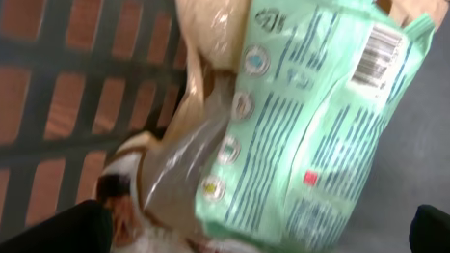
Q1. How far apart sideways are the gripper tips and the barcode seen at 381,52, and in what direction? Tell me briefly.
A1. Close to 5.1cm to the right.

Q2. What planar move lines the claw up with the teal packet seen at 330,62, no forward motion? Tell me briefly.
A2. 3.1cm to the right and 3.2cm up should do it.

Q3. What's the approach distance from the fingertips to the barcode seen at 381,52? Tell me briefly.
A3. The barcode seen at 381,52: 5.3cm.

Q4. How far should I advance the hand so its fingertips are level with the teal packet seen at 330,62? Tell me briefly.
A4. About 5.3cm.

